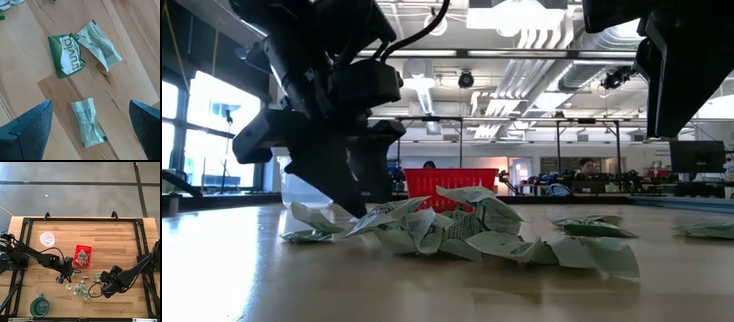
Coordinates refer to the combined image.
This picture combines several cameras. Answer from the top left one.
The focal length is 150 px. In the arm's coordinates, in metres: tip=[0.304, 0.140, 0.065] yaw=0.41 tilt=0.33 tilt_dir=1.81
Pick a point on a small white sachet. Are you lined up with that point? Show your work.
Small white sachet: at (87, 121)
Going straight down, the gripper lands at: (84, 93)
Gap right in the image: about 0.004 m
Gap up in the image: about -0.037 m
Image right, in the arm's axes = (cos(yaw), sin(yaw)) = (cos(0.41), sin(0.41)) = (0.917, 0.399)
Image up, in the arm's axes = (-sin(yaw), cos(yaw)) = (-0.399, 0.917)
Move = gap right * image right + gap up * image up = 0.004 * (0.917, 0.399) + (-0.037) * (-0.399, 0.917) = (0.018, -0.032) m
Target = tip + move = (0.304, 0.140) + (0.018, -0.032) = (0.322, 0.108) m
Length of the move = sqrt(0.018^2 + (-0.032)^2) = 0.037 m
Lined up (within 0.02 m)? 0.037 >= 0.02, so no
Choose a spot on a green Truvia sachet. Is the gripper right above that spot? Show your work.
Green Truvia sachet: at (66, 55)
Going straight down, the gripper lands at: (84, 93)
Gap right in the image: about -0.022 m
Gap up in the image: about 0.047 m
Image right, in the arm's axes = (cos(yaw), sin(yaw)) = (cos(0.41), sin(0.41)) = (0.917, 0.399)
Image up, in the arm's axes = (-sin(yaw), cos(yaw)) = (-0.399, 0.917)
Move = gap right * image right + gap up * image up = -0.022 * (0.917, 0.399) + 0.047 * (-0.399, 0.917) = (-0.039, 0.034) m
Target = tip + move = (0.304, 0.140) + (-0.039, 0.034) = (0.265, 0.174) m
Length of the move = sqrt((-0.039)^2 + 0.034^2) = 0.052 m
Lined up (within 0.02 m)? 0.052 >= 0.02, so no
